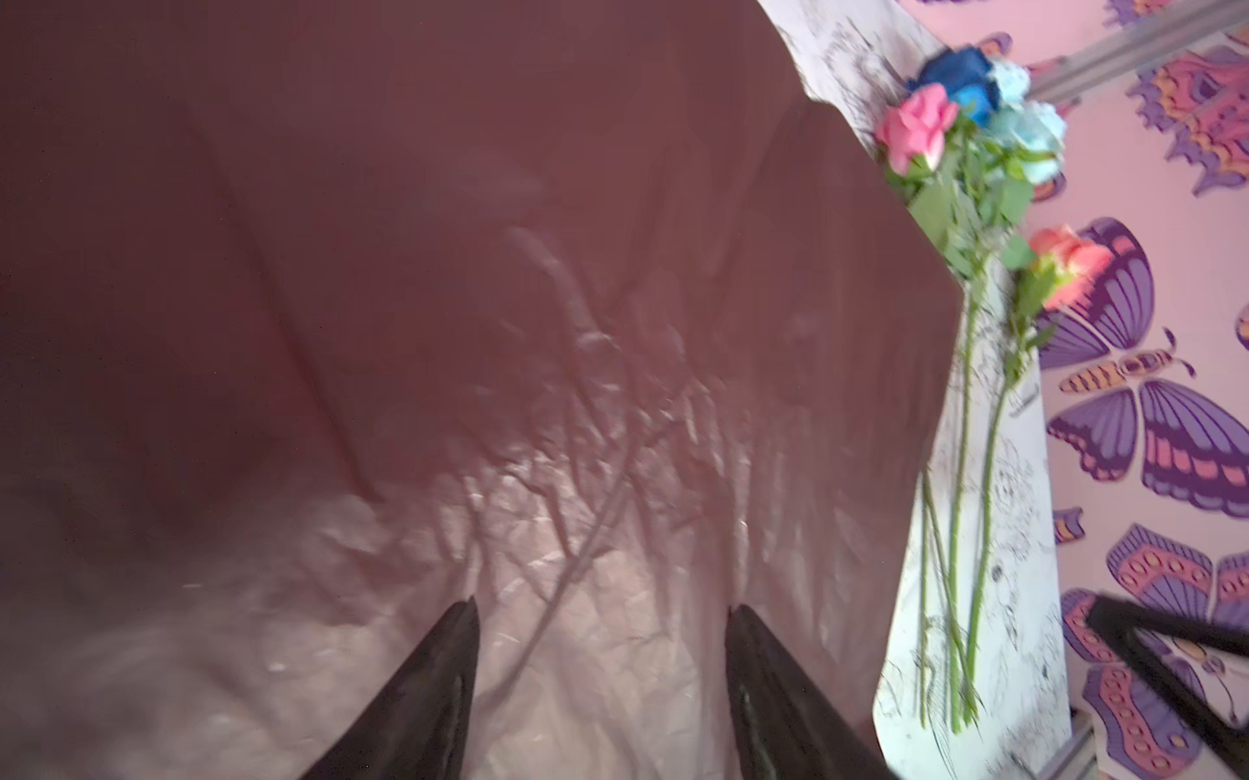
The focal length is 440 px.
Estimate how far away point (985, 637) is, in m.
0.408
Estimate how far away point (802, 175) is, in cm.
31.3
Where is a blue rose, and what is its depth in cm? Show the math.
Position in the image: (960, 69)
Edge pixels: (928, 61), (998, 96)
Apparent size = √((998 - 928)² + (96 - 61)²) = 78 px
Actual size ≈ 6.1 cm
Depth = focal length · actual size / apparent size = 440 · 6.1 / 78 = 34.4 cm
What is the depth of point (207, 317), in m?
0.143
